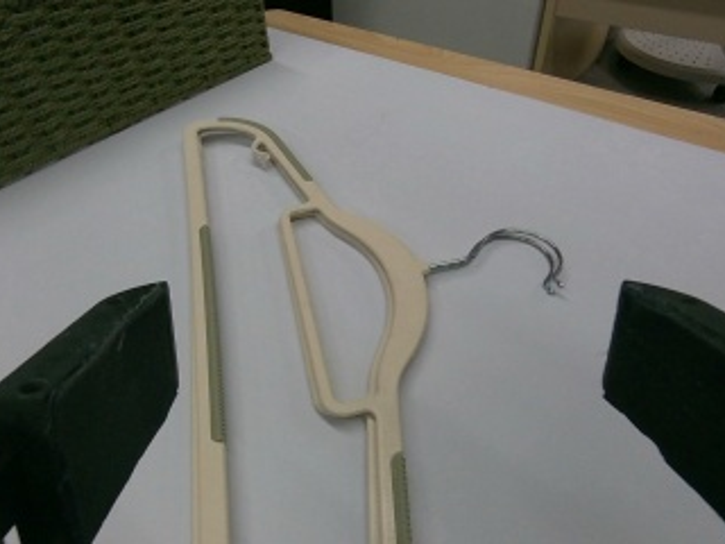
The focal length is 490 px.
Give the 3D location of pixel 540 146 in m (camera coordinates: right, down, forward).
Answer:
(0.134, -0.095, 0.376)

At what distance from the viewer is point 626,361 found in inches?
3.65

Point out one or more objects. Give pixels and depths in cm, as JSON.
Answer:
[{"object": "basket", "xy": [37, 94], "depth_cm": 36.2}, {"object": "table", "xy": [365, 282], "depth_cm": 28.6}]

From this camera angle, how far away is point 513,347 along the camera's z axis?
0.250 metres

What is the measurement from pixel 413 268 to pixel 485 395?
0.086m

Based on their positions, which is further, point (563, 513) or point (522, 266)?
point (522, 266)

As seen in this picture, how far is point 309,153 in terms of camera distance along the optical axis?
38.6cm

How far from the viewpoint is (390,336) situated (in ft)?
0.835

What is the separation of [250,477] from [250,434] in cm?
2.0

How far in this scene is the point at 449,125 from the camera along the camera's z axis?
40.4 cm

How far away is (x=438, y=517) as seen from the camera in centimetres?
19.4

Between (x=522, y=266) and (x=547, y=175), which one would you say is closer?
(x=522, y=266)

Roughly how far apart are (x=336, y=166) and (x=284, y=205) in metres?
0.056

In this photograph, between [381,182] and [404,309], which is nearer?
[404,309]

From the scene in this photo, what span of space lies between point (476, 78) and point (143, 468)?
18.13 inches

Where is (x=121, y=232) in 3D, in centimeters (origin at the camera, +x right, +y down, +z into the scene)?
(-16.3, -2.7, 32.7)

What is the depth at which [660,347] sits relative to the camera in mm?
85

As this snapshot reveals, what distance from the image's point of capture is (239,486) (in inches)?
8.09
